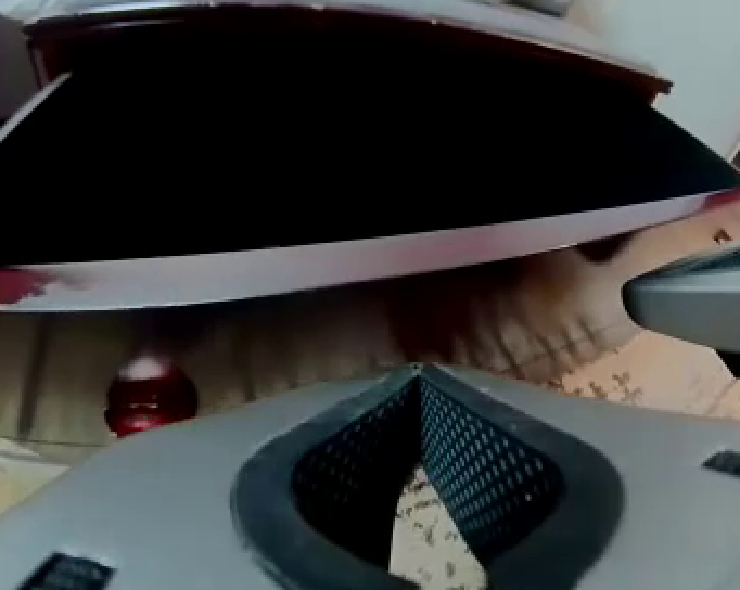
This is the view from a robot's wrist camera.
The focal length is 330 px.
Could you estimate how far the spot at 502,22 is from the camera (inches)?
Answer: 11.1 inches
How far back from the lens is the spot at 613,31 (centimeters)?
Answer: 71.5 centimeters
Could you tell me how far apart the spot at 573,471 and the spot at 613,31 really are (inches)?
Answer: 54.6 inches
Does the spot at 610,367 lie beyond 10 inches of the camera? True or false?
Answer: true
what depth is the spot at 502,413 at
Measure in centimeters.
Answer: 8.4 centimeters
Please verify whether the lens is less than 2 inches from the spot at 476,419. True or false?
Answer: false
